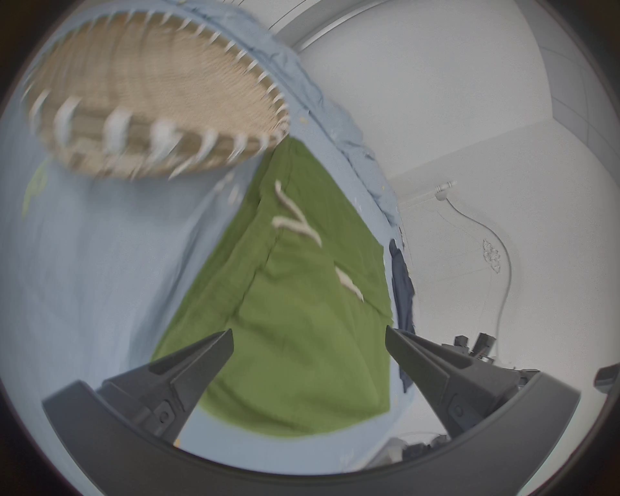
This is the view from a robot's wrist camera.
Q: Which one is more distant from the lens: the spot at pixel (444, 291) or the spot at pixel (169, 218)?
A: the spot at pixel (444, 291)
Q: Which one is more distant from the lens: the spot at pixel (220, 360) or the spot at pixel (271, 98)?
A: the spot at pixel (271, 98)
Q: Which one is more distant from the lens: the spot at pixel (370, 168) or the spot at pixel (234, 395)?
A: the spot at pixel (370, 168)
